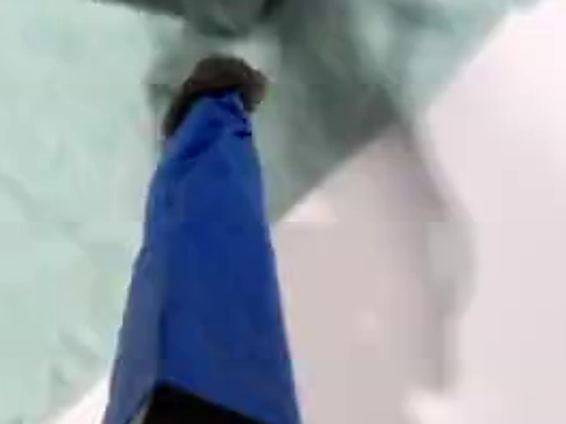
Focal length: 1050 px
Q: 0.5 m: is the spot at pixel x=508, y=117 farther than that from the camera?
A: No
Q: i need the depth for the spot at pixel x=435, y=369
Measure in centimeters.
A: 28.1 cm
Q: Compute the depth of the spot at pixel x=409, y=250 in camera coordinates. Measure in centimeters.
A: 26.3 cm
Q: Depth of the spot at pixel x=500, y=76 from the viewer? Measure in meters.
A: 0.233 m
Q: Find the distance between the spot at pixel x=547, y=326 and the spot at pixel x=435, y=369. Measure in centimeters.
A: 3.1 cm
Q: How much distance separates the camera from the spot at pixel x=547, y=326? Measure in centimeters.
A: 26.7 cm
